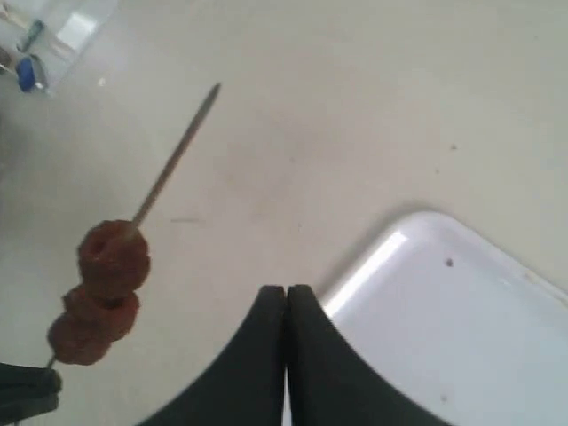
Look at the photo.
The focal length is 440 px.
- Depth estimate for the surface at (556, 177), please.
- 9.9in
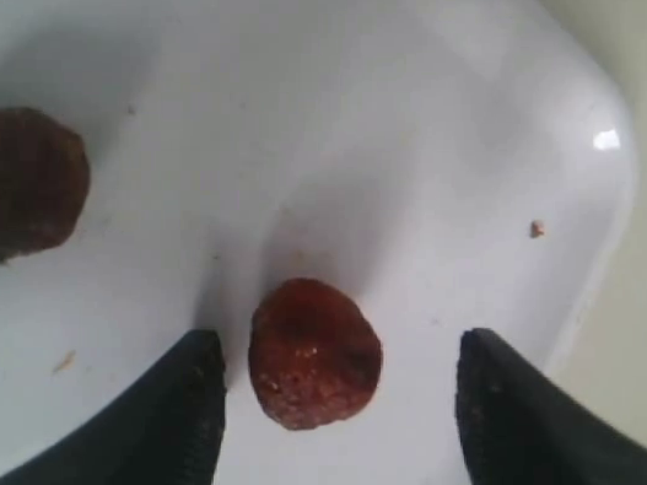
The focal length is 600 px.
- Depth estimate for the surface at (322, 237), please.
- 5.3in
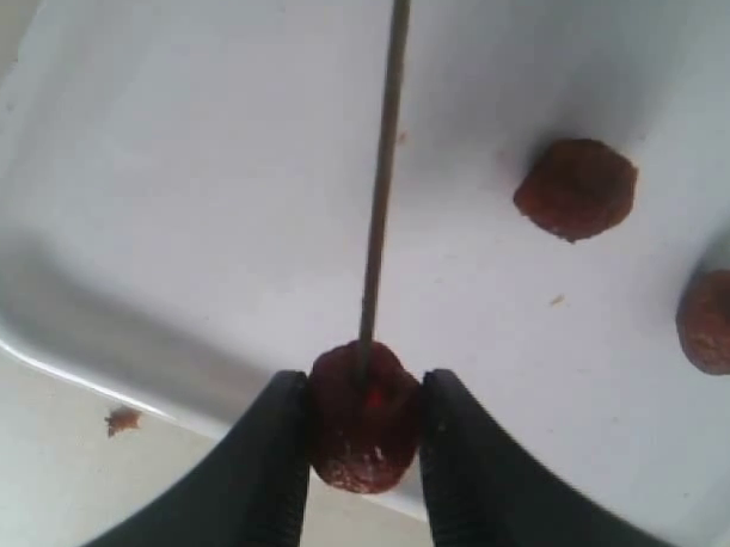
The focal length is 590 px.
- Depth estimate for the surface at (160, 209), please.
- 5.4in
